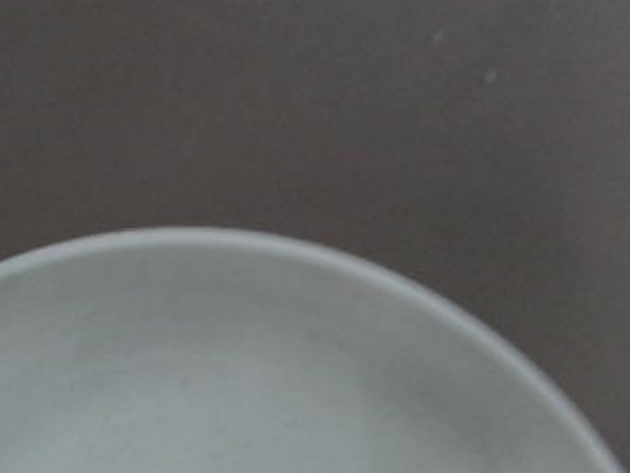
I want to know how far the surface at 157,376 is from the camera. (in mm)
approximately 191 mm
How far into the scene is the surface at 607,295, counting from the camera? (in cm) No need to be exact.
approximately 20 cm
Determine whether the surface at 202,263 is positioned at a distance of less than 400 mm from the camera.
yes
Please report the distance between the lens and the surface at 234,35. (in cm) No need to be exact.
approximately 20 cm
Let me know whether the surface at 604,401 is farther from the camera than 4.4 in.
yes
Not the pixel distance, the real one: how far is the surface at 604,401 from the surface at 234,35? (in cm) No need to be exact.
approximately 11 cm
